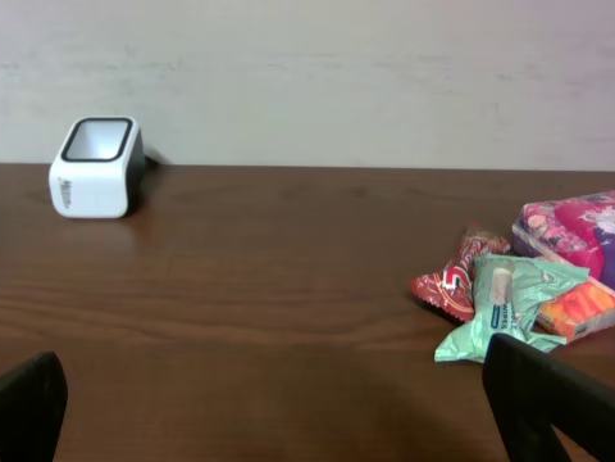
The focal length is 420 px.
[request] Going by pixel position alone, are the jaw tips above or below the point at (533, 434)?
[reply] Above
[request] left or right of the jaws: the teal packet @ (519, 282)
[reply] Right
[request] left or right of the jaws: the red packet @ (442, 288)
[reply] Right
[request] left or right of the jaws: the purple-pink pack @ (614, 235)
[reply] Right
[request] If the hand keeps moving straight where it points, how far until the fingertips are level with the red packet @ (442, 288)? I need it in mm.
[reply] 204 mm
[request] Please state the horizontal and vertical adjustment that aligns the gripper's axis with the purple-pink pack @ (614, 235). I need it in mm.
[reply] 289 mm right, 75 mm down
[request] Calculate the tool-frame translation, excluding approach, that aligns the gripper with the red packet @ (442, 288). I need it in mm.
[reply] 138 mm right, 105 mm down
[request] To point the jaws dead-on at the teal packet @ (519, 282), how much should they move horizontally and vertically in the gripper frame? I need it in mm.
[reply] 195 mm right, 98 mm down
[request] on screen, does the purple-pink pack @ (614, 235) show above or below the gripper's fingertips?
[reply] Above
